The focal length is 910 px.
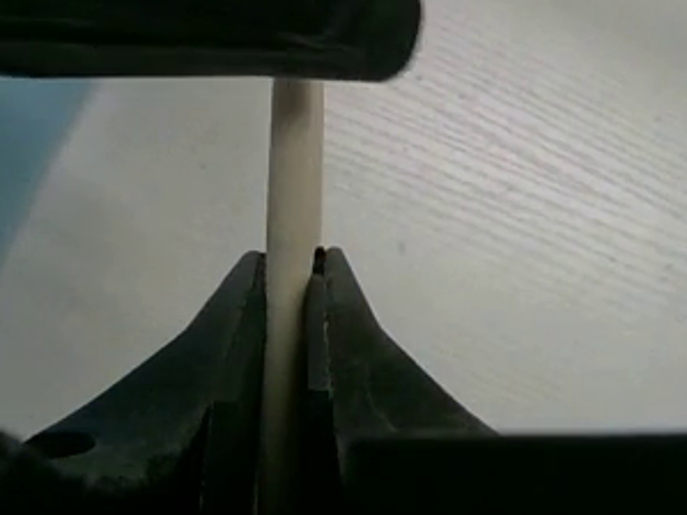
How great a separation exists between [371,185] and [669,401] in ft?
0.447

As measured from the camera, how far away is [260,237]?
335 millimetres

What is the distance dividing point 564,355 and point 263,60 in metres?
0.261

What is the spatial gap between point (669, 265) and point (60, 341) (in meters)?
0.227

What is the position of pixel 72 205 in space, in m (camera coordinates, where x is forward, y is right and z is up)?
(0.329, -0.099, 0.019)

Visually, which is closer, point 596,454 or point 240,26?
point 596,454

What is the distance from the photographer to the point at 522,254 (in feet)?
1.129

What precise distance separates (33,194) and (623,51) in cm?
23.3

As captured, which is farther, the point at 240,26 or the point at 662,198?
the point at 662,198

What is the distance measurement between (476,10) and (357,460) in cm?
33.7

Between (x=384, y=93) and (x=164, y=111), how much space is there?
0.275ft

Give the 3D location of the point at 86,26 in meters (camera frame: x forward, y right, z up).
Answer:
(0.086, -0.025, 0.022)

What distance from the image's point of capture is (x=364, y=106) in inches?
13.51

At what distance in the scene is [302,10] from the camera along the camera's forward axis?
0.348 ft

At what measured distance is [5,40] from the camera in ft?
0.254

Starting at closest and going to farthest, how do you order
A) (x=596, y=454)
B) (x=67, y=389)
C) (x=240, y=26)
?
(x=596, y=454) < (x=240, y=26) < (x=67, y=389)

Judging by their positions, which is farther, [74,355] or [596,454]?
[74,355]

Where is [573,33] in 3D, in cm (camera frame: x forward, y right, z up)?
(35.4, 9.1, 8.9)

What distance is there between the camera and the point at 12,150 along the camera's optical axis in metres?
0.325

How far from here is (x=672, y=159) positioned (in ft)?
1.158

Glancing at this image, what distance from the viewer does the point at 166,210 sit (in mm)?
333

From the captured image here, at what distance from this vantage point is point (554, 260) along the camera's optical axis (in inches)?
13.59

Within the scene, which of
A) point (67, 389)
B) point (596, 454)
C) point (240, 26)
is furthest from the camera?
point (67, 389)
